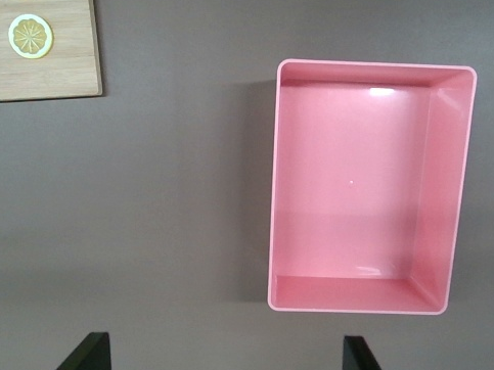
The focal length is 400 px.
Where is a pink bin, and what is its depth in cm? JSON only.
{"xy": [372, 135], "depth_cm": 58.2}
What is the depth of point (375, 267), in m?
0.62
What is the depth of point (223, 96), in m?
0.57
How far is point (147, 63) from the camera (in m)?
0.56
